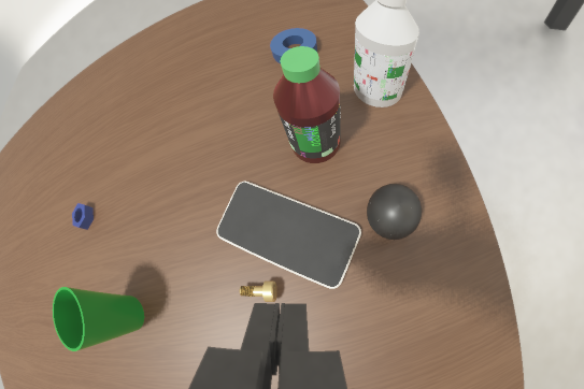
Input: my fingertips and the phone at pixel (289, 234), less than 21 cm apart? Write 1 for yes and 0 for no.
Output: 1
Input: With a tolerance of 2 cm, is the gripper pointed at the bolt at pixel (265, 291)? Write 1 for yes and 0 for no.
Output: 0
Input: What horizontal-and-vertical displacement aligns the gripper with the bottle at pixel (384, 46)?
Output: 9.4 cm to the right / 20.5 cm up
